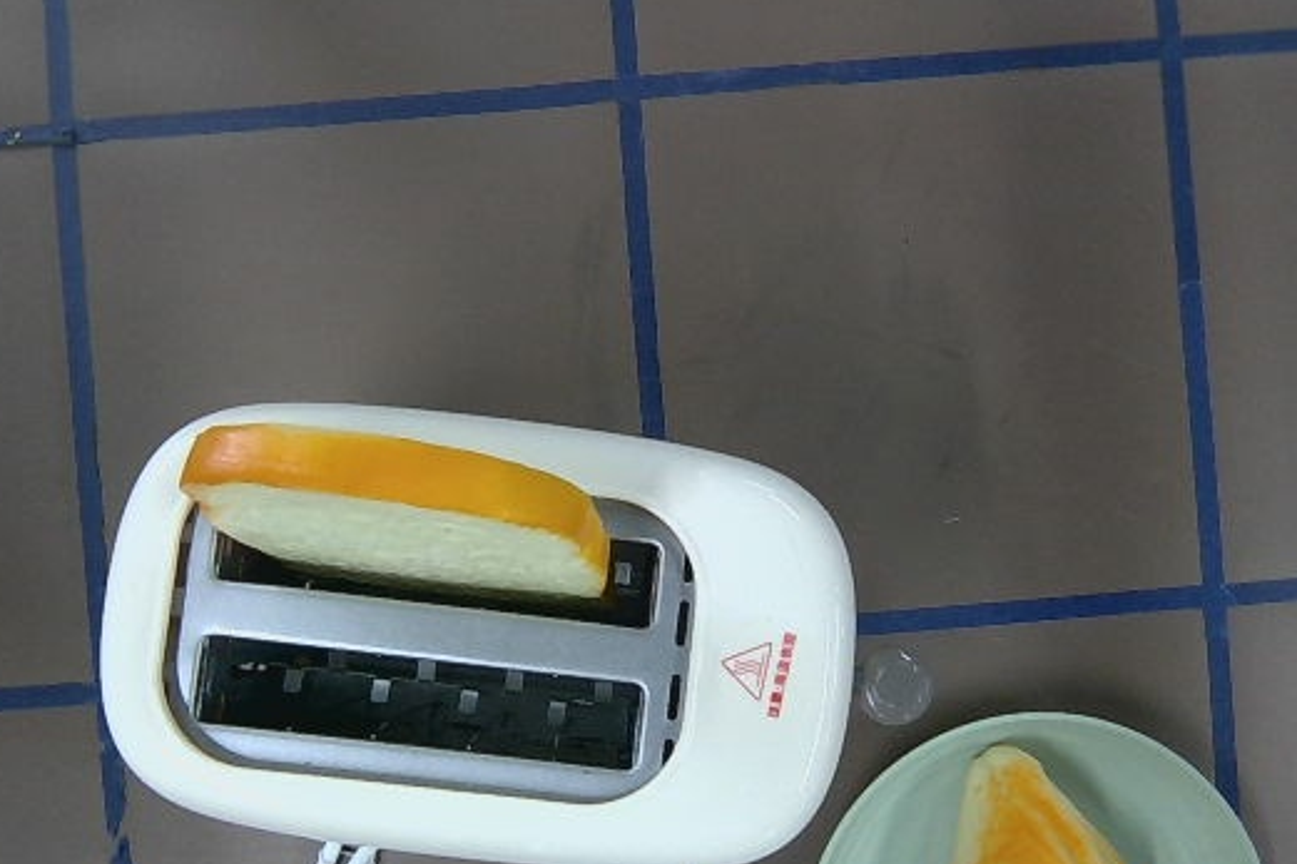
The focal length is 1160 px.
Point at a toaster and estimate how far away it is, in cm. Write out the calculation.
Position in the image: (653, 723)
Endpoints: (105, 593), (849, 682)
Size in pixels = √((849 − 105)² + (682 − 593)²) = 749 px
True size ≈ 21.8 cm
Distance from the camera = focal length × true size / size in pixels = 1160 × 21.8 / 749 = 33.8 cm
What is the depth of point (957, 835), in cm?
49.5
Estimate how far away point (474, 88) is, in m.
0.497
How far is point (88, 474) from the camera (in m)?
0.498
